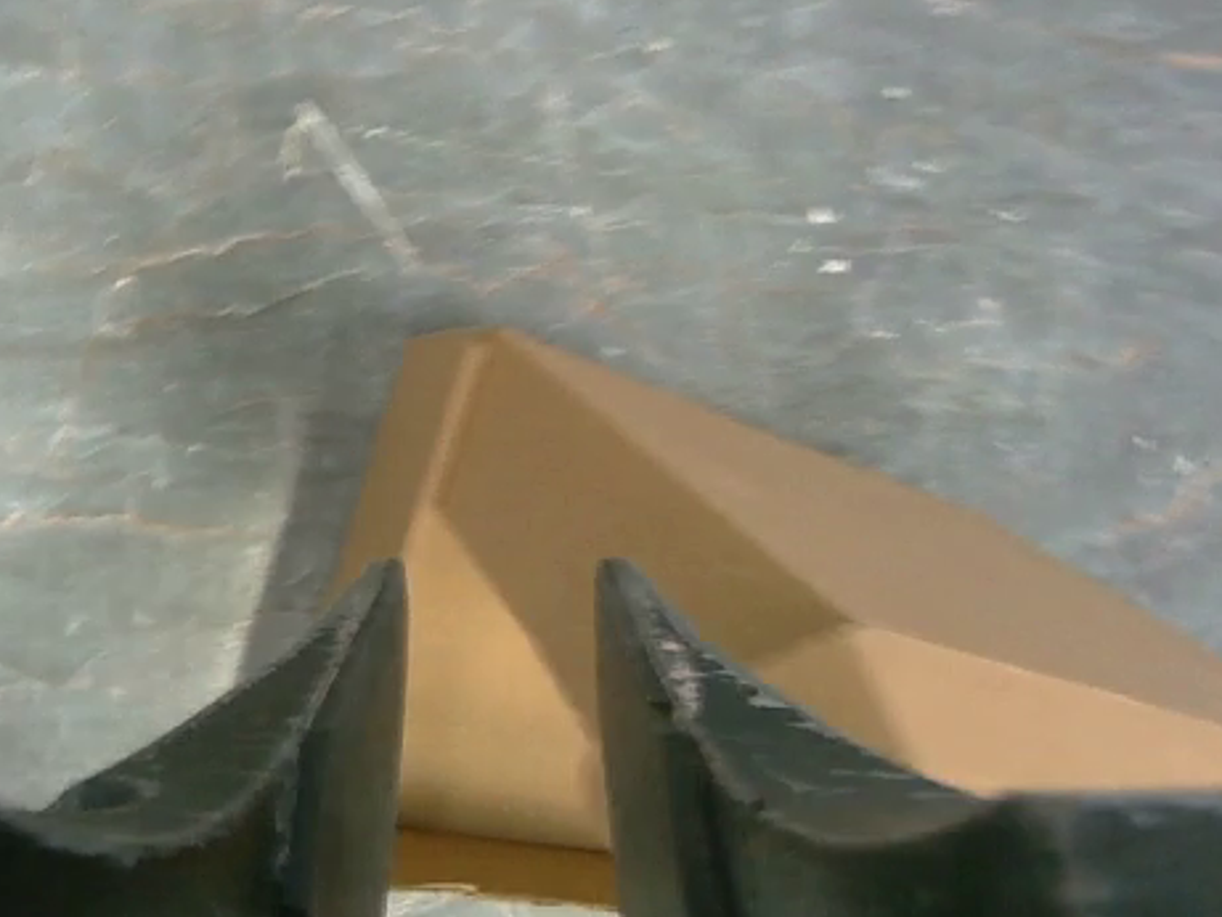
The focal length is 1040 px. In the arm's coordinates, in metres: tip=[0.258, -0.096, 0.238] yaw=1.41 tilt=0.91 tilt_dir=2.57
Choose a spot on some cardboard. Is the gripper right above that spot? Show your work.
Cardboard: pixel (544, 483)
Where the gripper would land: (181, 467)
Error right in the image ≈ 0.075 m
Error up in the image ≈ 0.001 m
Image right, in the arm's axes = (cos(yaw), sin(yaw)) = (cos(1.41), sin(1.41)) = (0.160, 0.987)
Image up, in the arm's axes = (-sin(yaw), cos(yaw)) = (-0.987, 0.160)
Move = error right · image right + error up · image up = 0.075 · (0.160, 0.987) + 0.001 · (-0.987, 0.160) = (0.011, 0.074) m
New position = tip + move = (0.258, -0.096) + (0.011, 0.074) = (0.269, -0.022) m
Length of the move = √(0.011² + 0.074²) = 0.075 m
Lined up (within 0.02 m)? 0.075 ≥ 0.02, so no
